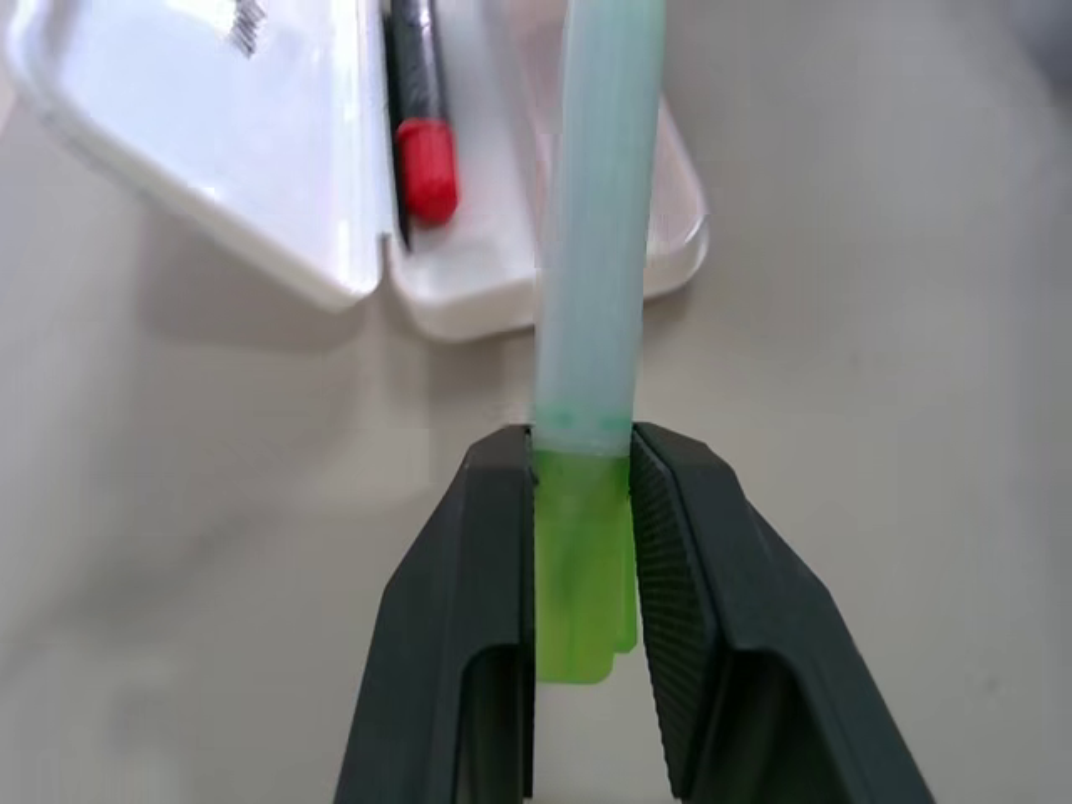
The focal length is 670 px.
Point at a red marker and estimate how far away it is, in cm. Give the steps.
Position in the image: (422, 138)
Edge pixels: (401, 115), (445, 109)
Size in pixels = sqrt((445 - 401)^2 + (115 - 109)^2) = 44 px
Actual size: about 1.4 cm
Depth = focal length * actual size / size in pixels = 670 * 1.4 / 44 = 21.3 cm
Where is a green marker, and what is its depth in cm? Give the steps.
Position in the image: (612, 66)
Edge pixels: (538, 338), (639, 342)
Size in pixels = sqrt((639 - 538)^2 + (342 - 338)^2) = 101 px
Actual size: about 1.4 cm
Depth = focal length * actual size / size in pixels = 670 * 1.4 / 101 = 9.3 cm
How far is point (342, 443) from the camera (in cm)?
17.4
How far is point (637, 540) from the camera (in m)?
0.092
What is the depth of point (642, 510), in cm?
8.8
